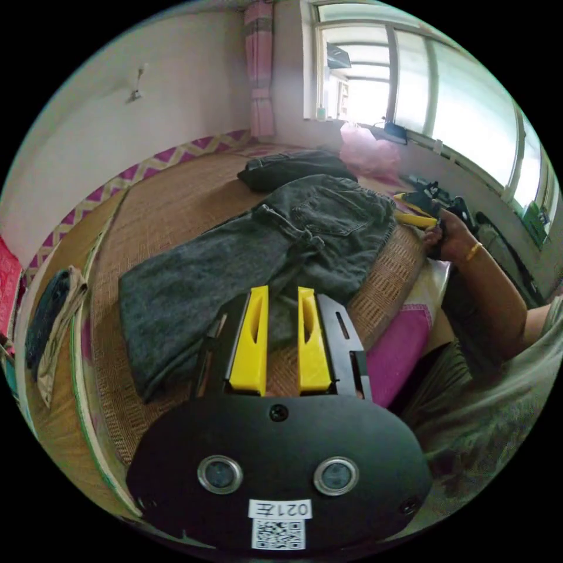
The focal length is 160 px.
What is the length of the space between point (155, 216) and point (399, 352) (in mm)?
815

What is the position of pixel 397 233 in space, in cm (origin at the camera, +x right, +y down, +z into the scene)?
(28.3, -13.3, 34.5)

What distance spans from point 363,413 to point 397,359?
0.199 meters

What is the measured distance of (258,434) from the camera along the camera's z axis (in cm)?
4.0

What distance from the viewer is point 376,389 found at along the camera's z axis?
16.4 centimetres

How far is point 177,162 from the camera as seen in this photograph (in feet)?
4.016

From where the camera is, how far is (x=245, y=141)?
149.2 centimetres

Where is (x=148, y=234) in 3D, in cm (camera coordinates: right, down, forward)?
(-44.5, -17.1, 42.1)

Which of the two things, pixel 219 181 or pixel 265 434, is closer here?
pixel 265 434

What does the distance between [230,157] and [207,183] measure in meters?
0.645

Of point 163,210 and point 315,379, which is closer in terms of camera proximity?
point 315,379

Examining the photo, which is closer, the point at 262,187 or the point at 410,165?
the point at 262,187

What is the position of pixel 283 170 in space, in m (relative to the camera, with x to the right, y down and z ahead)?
(-0.001, -0.389, 0.477)

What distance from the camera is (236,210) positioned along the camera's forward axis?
0.460 meters

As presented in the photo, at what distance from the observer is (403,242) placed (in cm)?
32.5

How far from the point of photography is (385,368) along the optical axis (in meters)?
0.178

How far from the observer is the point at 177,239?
0.388 metres

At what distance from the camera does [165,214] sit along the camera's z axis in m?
0.491

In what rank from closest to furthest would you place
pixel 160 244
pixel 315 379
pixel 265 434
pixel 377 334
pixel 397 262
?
1. pixel 265 434
2. pixel 315 379
3. pixel 377 334
4. pixel 397 262
5. pixel 160 244

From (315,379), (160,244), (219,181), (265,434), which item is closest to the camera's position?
(265,434)

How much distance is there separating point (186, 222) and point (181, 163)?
1452 mm

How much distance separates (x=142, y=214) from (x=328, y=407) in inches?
34.06

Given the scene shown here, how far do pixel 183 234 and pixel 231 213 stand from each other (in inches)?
5.98
